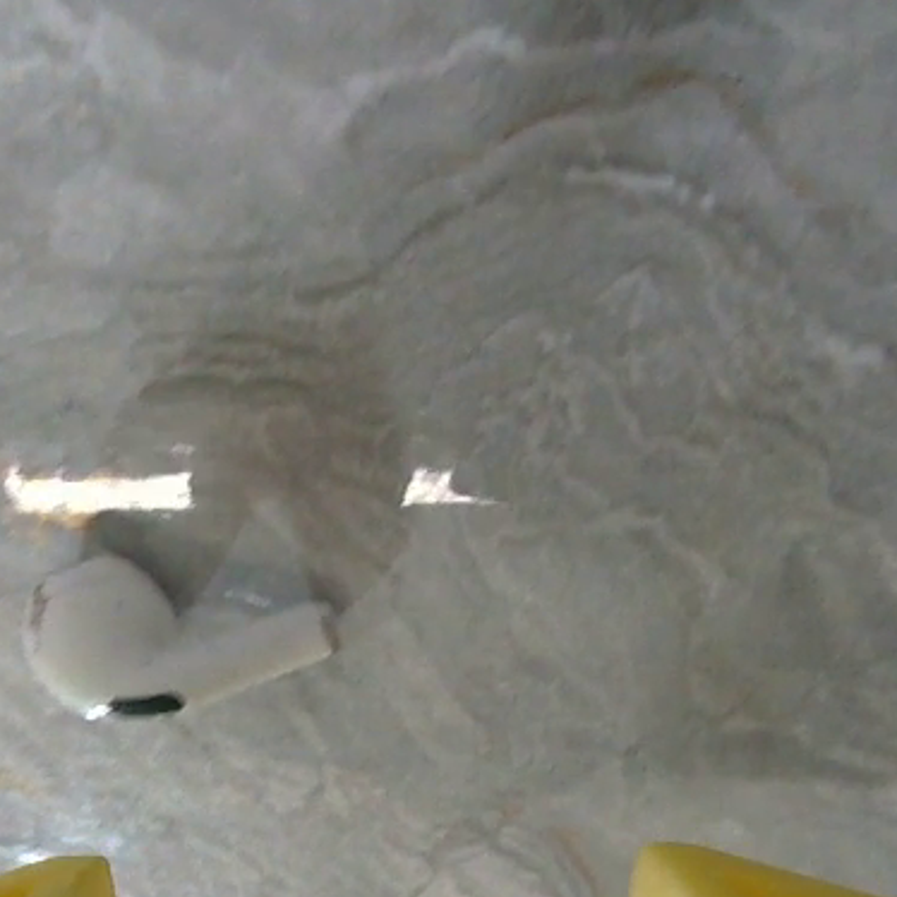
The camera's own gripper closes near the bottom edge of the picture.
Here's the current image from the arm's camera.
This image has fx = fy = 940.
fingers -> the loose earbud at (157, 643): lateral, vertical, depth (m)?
It needs 0.023 m left, 0.020 m up and 0.015 m forward.
